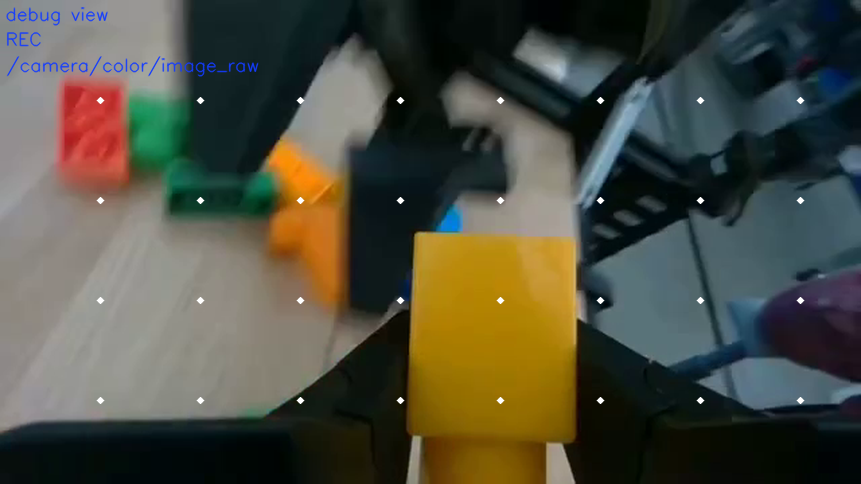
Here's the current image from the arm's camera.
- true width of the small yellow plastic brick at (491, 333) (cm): 3
